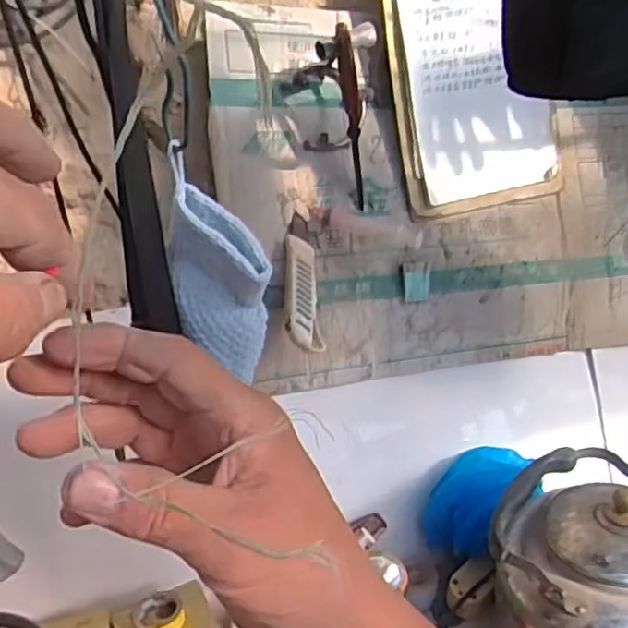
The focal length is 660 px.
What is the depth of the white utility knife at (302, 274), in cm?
72.9
